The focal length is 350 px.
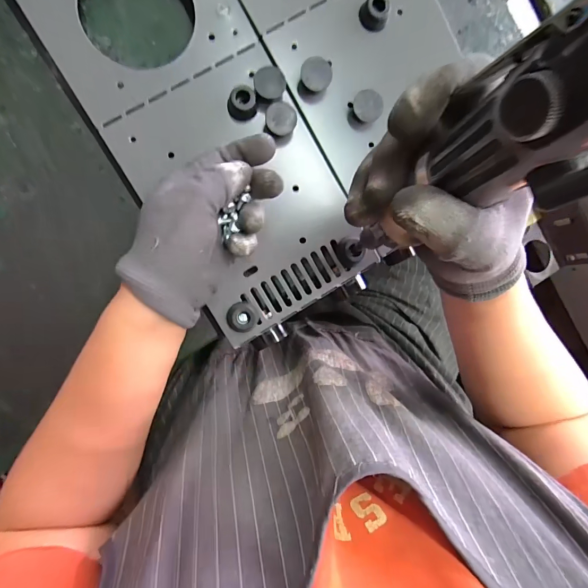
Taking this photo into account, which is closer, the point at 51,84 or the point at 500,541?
the point at 500,541

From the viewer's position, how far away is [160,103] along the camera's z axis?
11.23 inches

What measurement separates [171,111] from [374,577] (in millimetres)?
342

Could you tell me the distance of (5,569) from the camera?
18.8cm

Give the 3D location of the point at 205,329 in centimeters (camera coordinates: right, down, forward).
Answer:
(-7.9, 3.2, 30.8)

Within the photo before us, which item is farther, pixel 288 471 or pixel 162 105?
pixel 162 105

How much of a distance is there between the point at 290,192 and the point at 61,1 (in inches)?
8.64

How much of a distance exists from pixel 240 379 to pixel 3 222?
0.795 feet

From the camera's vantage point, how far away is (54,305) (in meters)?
0.286

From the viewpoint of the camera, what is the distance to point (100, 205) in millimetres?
293

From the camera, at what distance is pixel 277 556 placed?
6.93 inches

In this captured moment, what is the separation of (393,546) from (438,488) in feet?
0.150

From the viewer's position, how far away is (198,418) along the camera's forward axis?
297 millimetres

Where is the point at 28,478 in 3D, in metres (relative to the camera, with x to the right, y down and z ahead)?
(-0.179, 0.125, 0.225)

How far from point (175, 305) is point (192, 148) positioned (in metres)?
0.141

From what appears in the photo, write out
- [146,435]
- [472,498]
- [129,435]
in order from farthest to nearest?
1. [146,435]
2. [129,435]
3. [472,498]

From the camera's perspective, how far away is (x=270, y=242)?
298 millimetres

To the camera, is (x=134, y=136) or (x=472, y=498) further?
(x=134, y=136)

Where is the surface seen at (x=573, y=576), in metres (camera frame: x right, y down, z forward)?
(0.133, 0.134, 0.164)

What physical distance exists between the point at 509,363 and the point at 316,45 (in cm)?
29.6

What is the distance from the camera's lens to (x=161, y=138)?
28.5cm

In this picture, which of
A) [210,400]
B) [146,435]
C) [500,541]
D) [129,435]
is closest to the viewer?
[500,541]

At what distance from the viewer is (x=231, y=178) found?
0.234 metres
